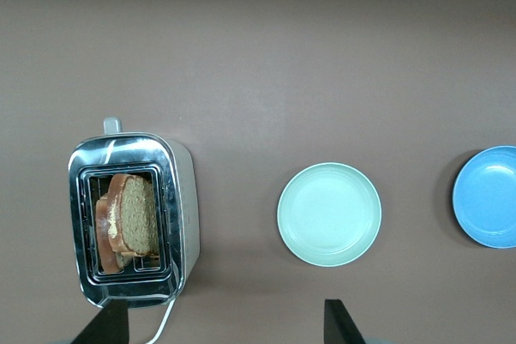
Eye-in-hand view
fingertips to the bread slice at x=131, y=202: 30.8 centimetres
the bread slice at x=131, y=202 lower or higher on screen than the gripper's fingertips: higher
